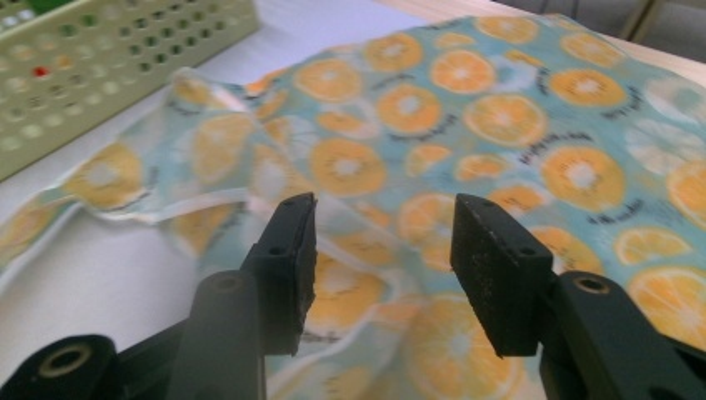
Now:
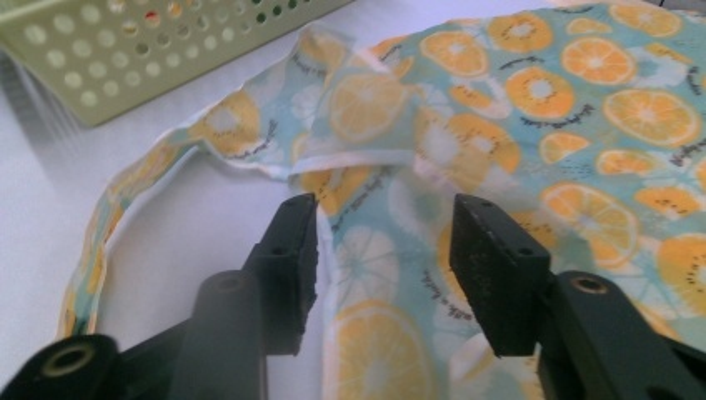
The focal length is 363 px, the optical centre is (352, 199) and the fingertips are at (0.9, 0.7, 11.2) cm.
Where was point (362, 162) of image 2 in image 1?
[218, 202]
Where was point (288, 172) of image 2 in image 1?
[160, 218]
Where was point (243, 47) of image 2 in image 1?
[131, 98]
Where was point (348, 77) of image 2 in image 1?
[208, 120]
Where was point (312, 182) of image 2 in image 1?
[186, 224]
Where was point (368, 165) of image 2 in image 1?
[225, 204]
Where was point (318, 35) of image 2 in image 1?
[192, 80]
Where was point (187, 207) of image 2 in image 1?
[65, 266]
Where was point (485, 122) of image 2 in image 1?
[353, 144]
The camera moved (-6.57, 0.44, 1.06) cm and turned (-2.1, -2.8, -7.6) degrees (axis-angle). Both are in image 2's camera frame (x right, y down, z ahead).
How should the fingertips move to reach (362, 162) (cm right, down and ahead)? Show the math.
Match in image 1: (218, 202)
Lens distortion: small
Without the rotation = (218, 202) rotated by (2.1, 2.8, 7.6) degrees = (239, 172)
Disparity in x = 239 - 362 = -123 px
Pixels from centre = 239 - 352 = -113 px
Depth = (focal length * move right - pixels from centre * move ahead) / disparity = (363 * (-6.57) - (-113) * 1.06) / (-123) = (-2384.91 - (-119.78)) / (-123) = -2265.13 / (-123) = 18.4 cm
Right of the camera = (x - centre x) * depth / focal length = (362 - 352) * 18.4 / 363 = 0.5 cm
Down from the camera = (y - centre y) * depth / focal length = (162 - 199) * 18.4 / 363 = -1.9 cm
Offset = (right, down, depth) - fingertips = (0.5, -1.9, 18.4) - (0.9, 0.7, 11.2) = (-0.4, -2.6, 7.2) cm
Is that point where the fingertips would close? no
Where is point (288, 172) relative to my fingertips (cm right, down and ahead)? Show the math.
Match in image 1: (160, 218)
Lens distortion: small
Without the rotation = (160, 218) rotated by (2.1, 2.8, 7.6) degrees = (182, 181)
Disparity in x = 182 - 288 = -106 px
Pixels from centre = 182 - 352 = -170 px
Depth = (focal length * move right - pixels from centre * move ahead) / disparity = (363 * (-6.57) - (-170) * 1.06) / (-106) = (-2384.91 - (-180.2)) / (-106) = -2204.71 / (-106) = 20.8 cm
Right of the camera = (x - centre x) * depth / focal length = (288 - 352) * 20.8 / 363 = -3.7 cm
Down from the camera = (y - centre y) * depth / focal length = (172 - 199) * 20.8 / 363 = -1.5 cm
Offset = (right, down, depth) - fingertips = (-3.7, -1.5, 20.8) - (0.9, 0.7, 11.2) = (-4.6, -2.2, 9.6) cm
Is that point where the fingertips would close? no
